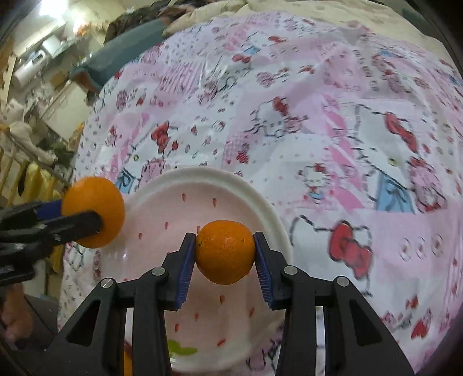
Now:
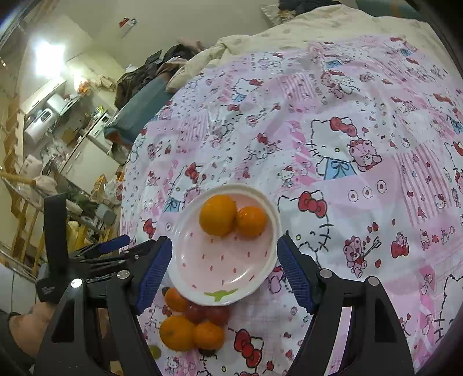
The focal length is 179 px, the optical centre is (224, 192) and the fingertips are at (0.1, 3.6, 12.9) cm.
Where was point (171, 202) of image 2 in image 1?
[122, 176]
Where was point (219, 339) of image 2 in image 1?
out of view
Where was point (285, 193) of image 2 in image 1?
[308, 212]
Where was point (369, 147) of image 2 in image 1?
[432, 178]
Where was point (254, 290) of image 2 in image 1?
[228, 366]
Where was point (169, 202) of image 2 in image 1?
[120, 176]
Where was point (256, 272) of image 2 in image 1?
[229, 336]
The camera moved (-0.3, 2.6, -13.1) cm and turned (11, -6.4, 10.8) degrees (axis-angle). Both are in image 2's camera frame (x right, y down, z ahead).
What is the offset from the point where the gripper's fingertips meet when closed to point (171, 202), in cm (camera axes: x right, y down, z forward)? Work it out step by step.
Match in image 1: (122, 176)
Lens distortion: noticeable, but triangulation still works here
With the camera's turn undone = (122, 176) rotated by (-11, 6.4, -10.8) degrees = (148, 227)
Shift in y = 227 - 202 = 25 px
Pixels from centre = 227 - 192 = 35 px
Depth = (focal length · move down - pixels from centre · move ahead) / shift = (179 · 2.6 - 35 · (-13.1)) / 25 = (465.4 - (-458.5)) / 25 = 923.9 / 25 = 37.0 cm
Right of the camera ≈ -11.4 cm
Down from the camera ≈ 2.1 cm
From the fingertips = (right, down, depth) - fingertips = (-11.4, 2.1, 37.0) - (0.1, 3.6, 12.9) = (-11.5, -1.5, 24.1) cm
Between the fingers? no
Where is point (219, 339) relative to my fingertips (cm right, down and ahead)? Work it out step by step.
Match in image 1: out of view, so can't triangulate
Estimated depth ≈ 17.4 cm
Right of the camera ≈ -0.7 cm
Down from the camera ≈ 18.9 cm
From the fingertips = (right, down, depth) - fingertips = (-0.7, 18.9, 17.4) - (0.1, 3.6, 12.9) = (-0.8, 15.3, 4.5) cm
Between the fingers? no
